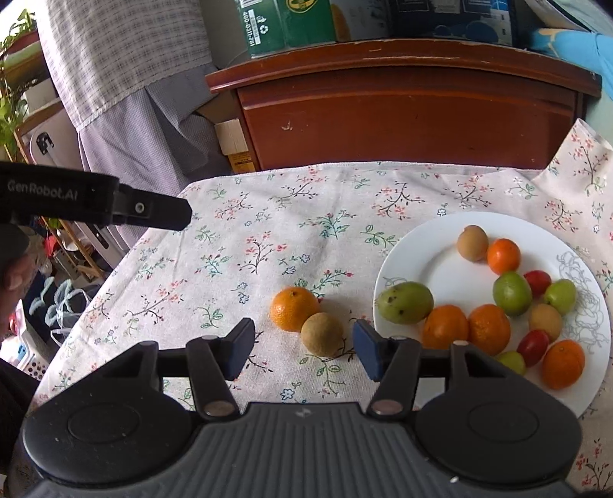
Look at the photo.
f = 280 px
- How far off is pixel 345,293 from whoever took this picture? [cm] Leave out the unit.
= 22.6
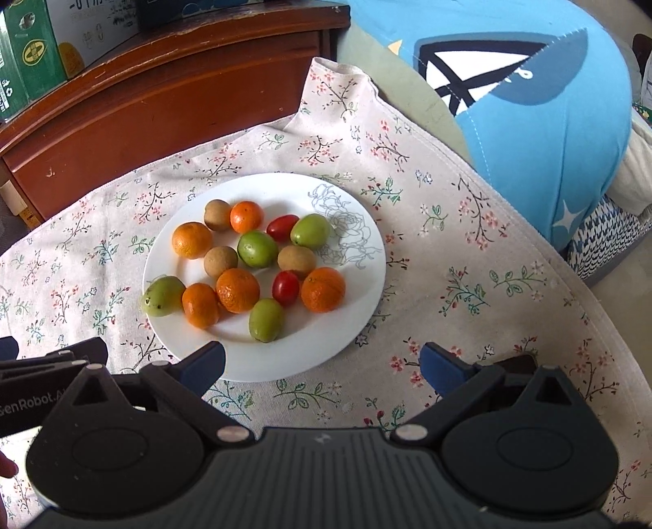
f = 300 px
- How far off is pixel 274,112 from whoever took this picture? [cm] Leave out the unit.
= 34.5
